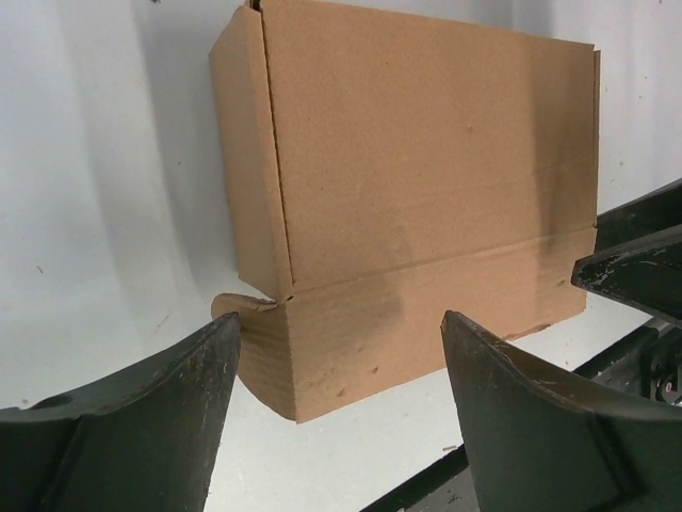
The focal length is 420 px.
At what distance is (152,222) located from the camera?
15.9cm

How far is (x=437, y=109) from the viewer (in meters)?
0.153

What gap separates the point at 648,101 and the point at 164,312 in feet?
1.232

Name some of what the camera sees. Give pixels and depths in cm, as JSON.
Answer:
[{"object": "box", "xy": [426, 193], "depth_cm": 15.4}]

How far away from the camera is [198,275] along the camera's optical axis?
169 mm

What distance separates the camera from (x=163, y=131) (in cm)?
15.6

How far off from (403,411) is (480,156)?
0.146 meters

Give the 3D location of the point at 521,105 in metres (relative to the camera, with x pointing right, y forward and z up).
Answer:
(0.078, 0.174, 0.066)

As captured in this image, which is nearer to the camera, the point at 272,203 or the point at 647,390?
the point at 272,203

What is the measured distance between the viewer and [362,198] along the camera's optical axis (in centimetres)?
14.0

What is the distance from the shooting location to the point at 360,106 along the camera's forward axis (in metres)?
0.137

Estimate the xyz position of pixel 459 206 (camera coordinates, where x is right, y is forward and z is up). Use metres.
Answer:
(0.048, 0.163, 0.021)

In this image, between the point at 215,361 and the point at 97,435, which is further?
the point at 215,361

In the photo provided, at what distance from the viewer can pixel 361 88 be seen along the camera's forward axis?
0.136 meters

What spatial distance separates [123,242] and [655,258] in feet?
0.687

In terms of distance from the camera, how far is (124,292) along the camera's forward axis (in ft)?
0.512

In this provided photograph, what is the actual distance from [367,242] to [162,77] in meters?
0.098

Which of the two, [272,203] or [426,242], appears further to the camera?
[426,242]
